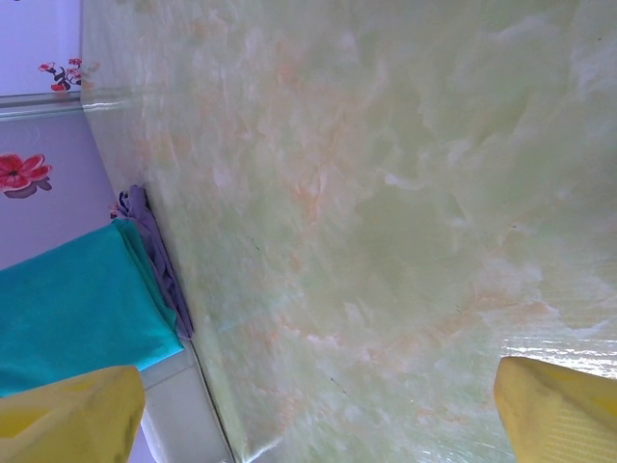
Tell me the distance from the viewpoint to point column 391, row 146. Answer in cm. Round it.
around 16cm
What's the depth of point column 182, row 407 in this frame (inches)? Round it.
around 21in
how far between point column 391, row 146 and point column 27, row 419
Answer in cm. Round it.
around 14cm
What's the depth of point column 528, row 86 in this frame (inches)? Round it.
around 4in
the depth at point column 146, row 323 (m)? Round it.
around 0.48m
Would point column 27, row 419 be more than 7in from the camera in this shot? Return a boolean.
false
